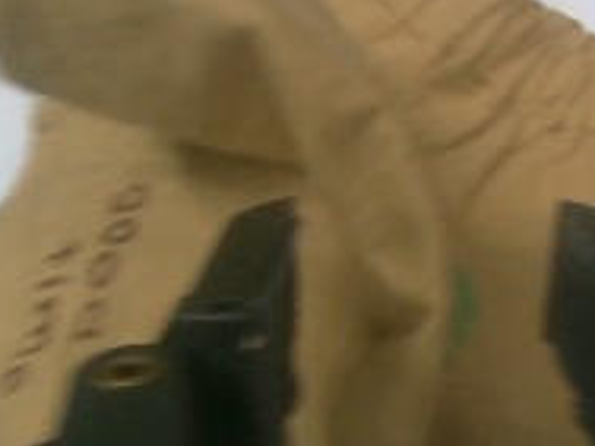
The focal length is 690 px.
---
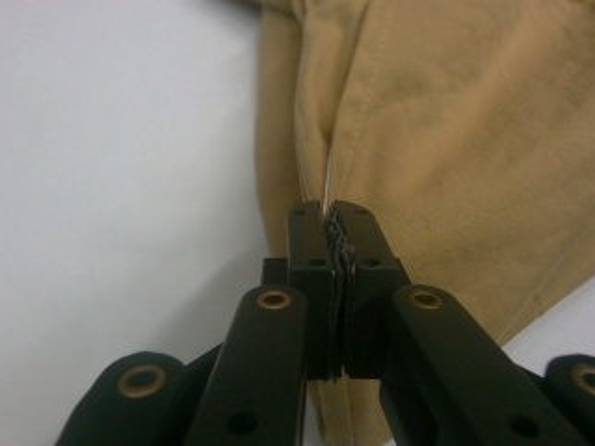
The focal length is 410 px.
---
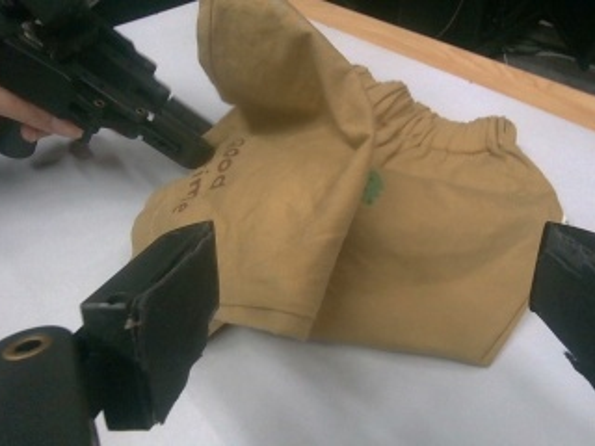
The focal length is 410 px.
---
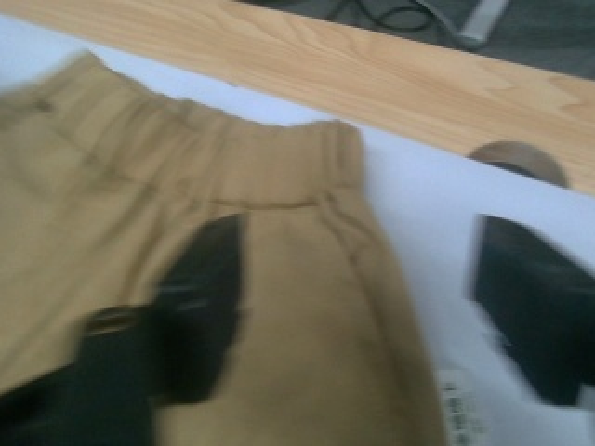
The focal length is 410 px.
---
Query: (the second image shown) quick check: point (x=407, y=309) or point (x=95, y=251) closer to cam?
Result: Point (x=407, y=309)
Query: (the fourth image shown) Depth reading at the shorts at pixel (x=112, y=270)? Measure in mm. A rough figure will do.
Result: 153 mm
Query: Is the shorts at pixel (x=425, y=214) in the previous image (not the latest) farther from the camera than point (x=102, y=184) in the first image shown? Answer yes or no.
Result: Yes
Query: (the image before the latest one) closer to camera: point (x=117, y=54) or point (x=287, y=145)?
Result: Point (x=287, y=145)
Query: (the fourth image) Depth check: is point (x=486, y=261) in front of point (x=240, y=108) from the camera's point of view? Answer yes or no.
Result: Yes
